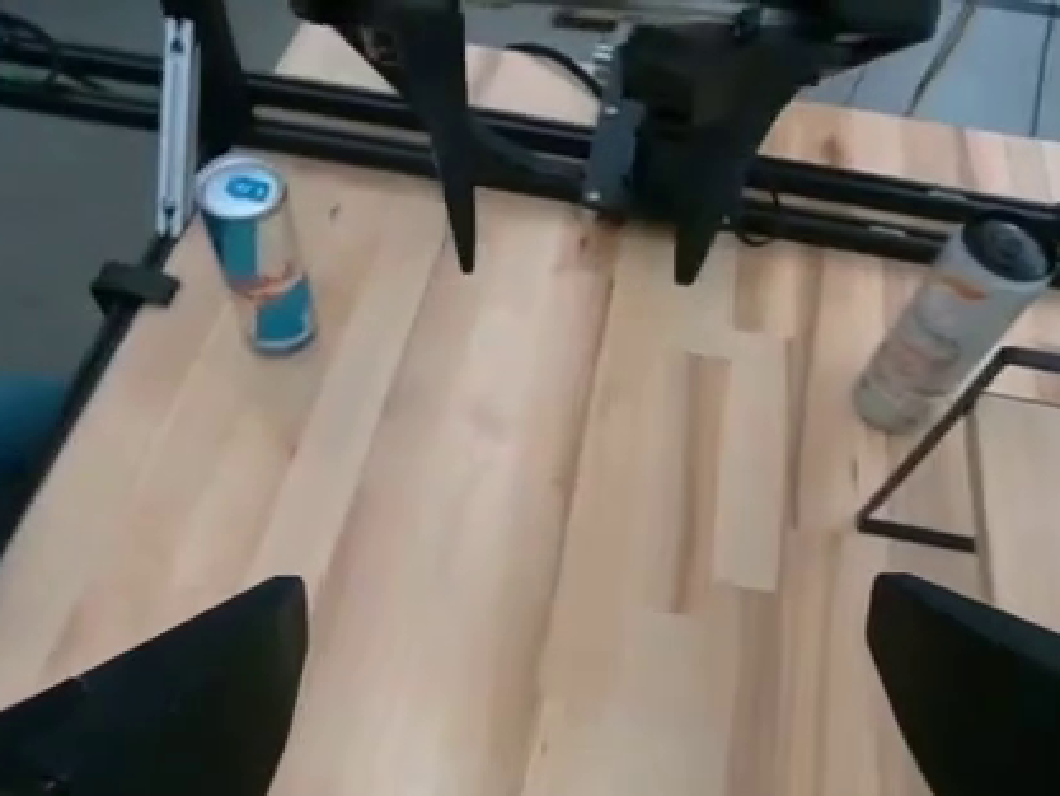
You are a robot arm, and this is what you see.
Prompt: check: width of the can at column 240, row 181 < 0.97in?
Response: No.

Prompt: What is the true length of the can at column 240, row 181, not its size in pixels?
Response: 5.3in.

